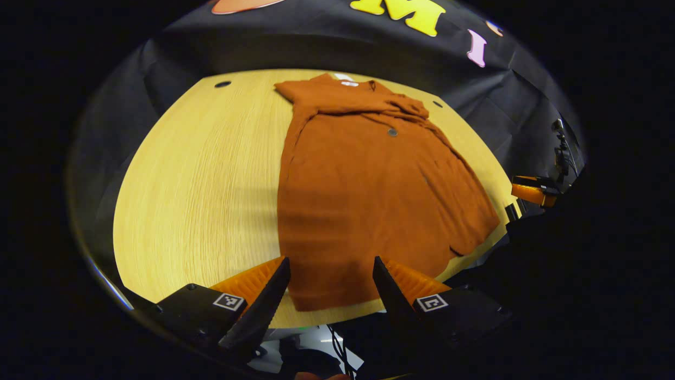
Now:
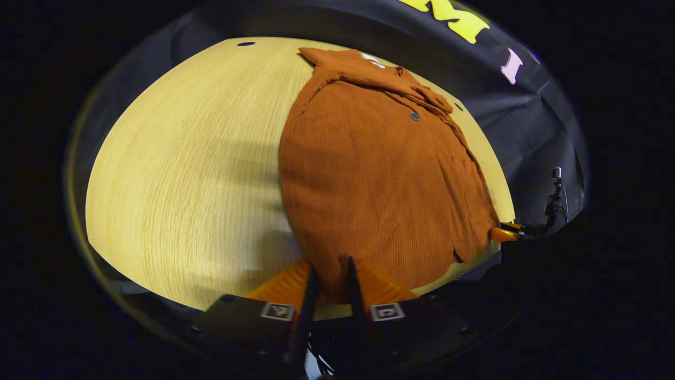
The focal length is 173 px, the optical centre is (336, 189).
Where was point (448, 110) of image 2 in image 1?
[424, 115]
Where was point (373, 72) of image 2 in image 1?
[347, 96]
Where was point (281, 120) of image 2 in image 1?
[277, 166]
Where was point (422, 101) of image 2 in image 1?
[398, 113]
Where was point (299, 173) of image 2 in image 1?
[299, 214]
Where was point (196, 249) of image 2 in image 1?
hidden
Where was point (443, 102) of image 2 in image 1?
[419, 108]
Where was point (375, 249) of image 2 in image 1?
hidden
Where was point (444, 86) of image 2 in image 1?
[418, 86]
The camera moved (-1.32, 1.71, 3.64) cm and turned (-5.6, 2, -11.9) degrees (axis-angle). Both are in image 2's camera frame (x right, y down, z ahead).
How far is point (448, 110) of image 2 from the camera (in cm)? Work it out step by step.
Match in image 1: (424, 115)
Lens distortion: too large to triangulate
Depth by eye ≈ 33.6 cm
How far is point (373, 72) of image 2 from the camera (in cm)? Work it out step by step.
Match in image 1: (347, 96)
Lens distortion: too large to triangulate
Depth by eye ≈ 28.3 cm
